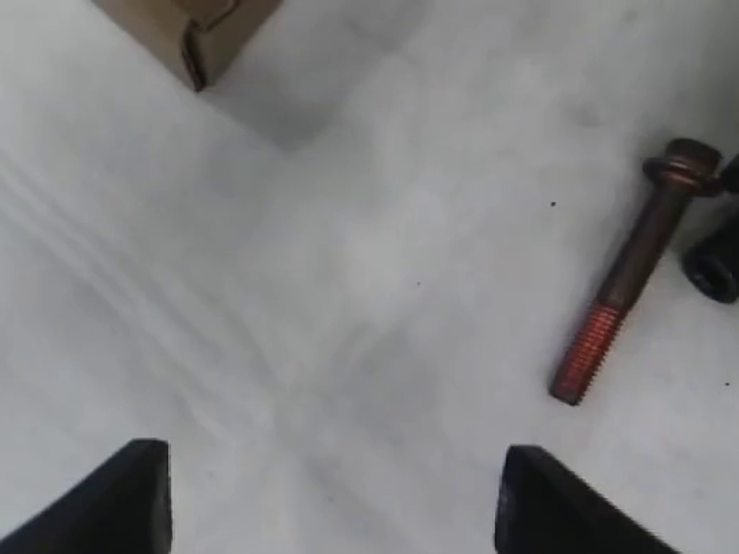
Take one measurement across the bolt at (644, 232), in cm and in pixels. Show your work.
Actual span ≈ 6.7 cm
Opposite edges: (560, 363), (703, 143)
Span in pixels = √((703 - 560)² + (363 - 143)²) = 262 px
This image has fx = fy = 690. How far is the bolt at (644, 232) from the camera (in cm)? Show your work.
Distance = focal length × actual span / span in pixels = 690 × 6.7 / 262 = 17.6 cm
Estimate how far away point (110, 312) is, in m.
0.18
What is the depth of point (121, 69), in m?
0.17
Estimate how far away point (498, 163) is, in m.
0.19
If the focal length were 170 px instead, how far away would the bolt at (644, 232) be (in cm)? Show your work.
Distance = focal length × actual span / span in pixels = 170 × 6.7 / 262 = 4.3 cm
